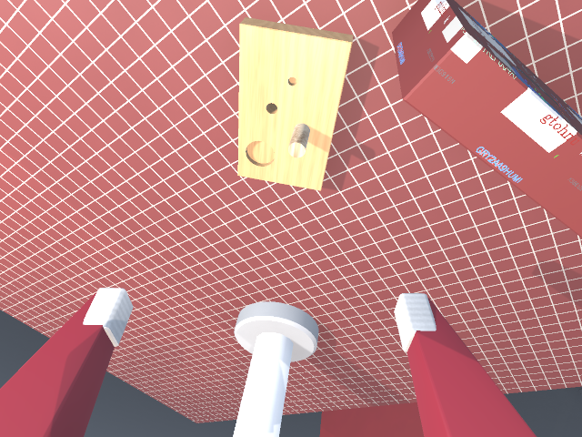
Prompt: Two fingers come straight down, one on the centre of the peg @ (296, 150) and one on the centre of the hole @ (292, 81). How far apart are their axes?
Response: approximately 31 mm

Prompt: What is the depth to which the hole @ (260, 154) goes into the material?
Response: approximately 4 mm

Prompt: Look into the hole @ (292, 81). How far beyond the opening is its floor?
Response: approximately 3 mm

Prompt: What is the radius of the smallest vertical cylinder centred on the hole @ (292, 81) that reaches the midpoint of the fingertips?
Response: approximately 22 mm

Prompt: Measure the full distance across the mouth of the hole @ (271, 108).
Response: approximately 7 mm

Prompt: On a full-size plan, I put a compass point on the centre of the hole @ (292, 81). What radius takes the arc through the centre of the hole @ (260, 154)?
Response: approximately 54 mm

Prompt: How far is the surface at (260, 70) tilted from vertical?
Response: approximately 90 degrees

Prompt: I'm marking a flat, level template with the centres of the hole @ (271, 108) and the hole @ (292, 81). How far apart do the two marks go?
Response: approximately 21 mm

